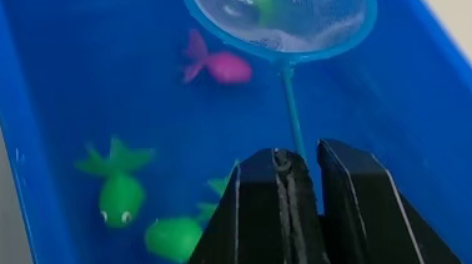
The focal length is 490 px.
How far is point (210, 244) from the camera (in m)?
0.066
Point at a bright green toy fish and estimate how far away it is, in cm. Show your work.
Location: (121, 199)
Opposite edges: (100, 211), (122, 144)
Size in the image = √((122 - 100)² + (211 - 144)²) = 71 px
Actual size ≈ 3.2 cm
Depth = focal length × actual size / size in the image = 490 × 3.2 / 71 = 22.1 cm
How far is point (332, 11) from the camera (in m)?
0.198
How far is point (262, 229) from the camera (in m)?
0.065
